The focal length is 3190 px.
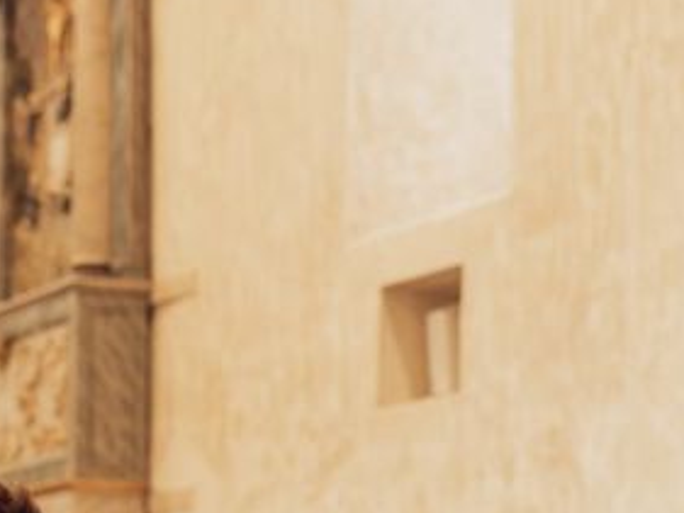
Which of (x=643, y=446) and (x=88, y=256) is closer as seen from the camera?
(x=643, y=446)

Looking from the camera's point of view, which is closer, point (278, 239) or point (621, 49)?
point (621, 49)

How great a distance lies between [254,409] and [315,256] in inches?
42.2

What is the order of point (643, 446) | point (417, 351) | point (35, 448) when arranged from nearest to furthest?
point (643, 446) → point (417, 351) → point (35, 448)

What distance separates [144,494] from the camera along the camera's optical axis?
19.4 metres

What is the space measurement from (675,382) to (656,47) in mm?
1521

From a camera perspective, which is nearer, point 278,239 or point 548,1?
point 548,1

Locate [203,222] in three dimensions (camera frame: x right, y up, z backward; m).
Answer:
(-0.83, 0.20, -19.02)

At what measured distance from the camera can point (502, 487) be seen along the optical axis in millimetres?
15358

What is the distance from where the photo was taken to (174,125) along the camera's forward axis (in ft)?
64.0

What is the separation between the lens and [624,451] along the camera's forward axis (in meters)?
14.3

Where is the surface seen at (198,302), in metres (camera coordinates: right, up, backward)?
(-0.85, -0.28, -19.00)

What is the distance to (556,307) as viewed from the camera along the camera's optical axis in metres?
15.0

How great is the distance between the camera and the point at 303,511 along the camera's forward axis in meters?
17.4

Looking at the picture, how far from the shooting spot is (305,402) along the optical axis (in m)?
17.5

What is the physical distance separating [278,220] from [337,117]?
87cm

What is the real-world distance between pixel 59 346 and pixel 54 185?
1.43 meters

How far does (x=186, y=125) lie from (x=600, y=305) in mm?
5284

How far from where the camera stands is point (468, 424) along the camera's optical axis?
51.7ft

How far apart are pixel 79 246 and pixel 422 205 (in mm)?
3232

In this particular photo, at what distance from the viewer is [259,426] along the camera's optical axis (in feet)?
59.1

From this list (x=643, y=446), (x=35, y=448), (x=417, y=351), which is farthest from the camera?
(x=35, y=448)

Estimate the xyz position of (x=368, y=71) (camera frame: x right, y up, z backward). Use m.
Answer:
(0.15, 1.00, -17.27)
